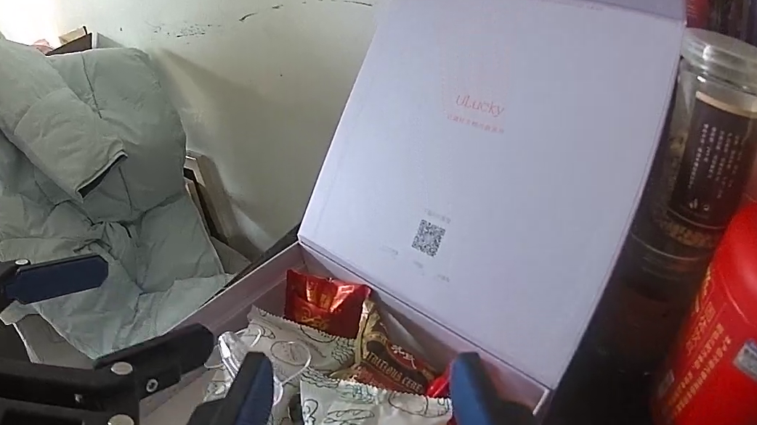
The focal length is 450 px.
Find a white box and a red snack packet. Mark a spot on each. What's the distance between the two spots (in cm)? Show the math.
White box: at (503, 115), depth ≈ 25.2 cm
Red snack packet: at (330, 305), depth ≈ 31.9 cm
Offset across the image ≈ 16.3 cm
Depth offset = 31.9 − 25.2 = 6.7 cm
Straight-line distance = √(offset across the image² + depth offset²) = √(16.3² + 6.7²) = 17.6 cm
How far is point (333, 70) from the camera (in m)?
0.53
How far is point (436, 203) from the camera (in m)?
0.28
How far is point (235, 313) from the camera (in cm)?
33.0
